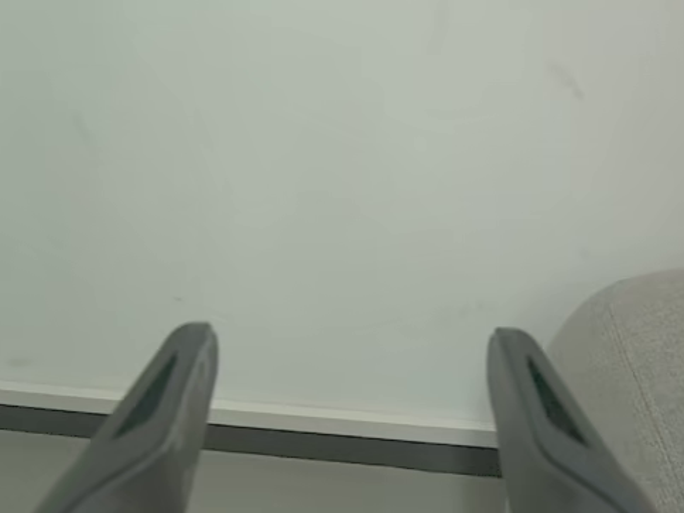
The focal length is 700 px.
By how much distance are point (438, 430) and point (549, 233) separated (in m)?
0.251

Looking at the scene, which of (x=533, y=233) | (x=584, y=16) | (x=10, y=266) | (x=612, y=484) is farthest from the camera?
(x=10, y=266)

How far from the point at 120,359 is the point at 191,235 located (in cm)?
18.5

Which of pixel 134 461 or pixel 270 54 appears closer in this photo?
pixel 134 461

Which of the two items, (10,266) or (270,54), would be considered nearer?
(270,54)

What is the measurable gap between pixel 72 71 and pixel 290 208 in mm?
227

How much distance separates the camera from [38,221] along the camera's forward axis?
0.701 meters

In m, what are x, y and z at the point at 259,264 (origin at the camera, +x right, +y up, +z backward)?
(-0.084, -0.010, -0.687)

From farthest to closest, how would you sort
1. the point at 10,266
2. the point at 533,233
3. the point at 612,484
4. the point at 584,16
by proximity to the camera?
the point at 10,266
the point at 533,233
the point at 584,16
the point at 612,484

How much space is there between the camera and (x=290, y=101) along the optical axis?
0.612 meters

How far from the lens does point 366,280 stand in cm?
67.7

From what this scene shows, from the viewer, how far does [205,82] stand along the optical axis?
615 mm

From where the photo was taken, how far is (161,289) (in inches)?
28.16

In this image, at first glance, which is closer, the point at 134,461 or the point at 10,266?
the point at 134,461

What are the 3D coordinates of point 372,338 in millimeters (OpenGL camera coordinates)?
(29, -86, -705)

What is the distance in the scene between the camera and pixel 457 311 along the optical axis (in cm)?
67.8

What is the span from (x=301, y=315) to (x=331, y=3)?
11.80 inches

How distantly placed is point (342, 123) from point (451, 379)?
28.9 cm

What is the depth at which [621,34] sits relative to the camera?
54.8 cm

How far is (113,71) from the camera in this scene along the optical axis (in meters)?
0.622

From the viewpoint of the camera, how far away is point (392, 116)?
60.4cm

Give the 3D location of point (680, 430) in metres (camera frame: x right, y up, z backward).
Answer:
(0.171, -0.088, -0.337)

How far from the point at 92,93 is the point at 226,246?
0.183m
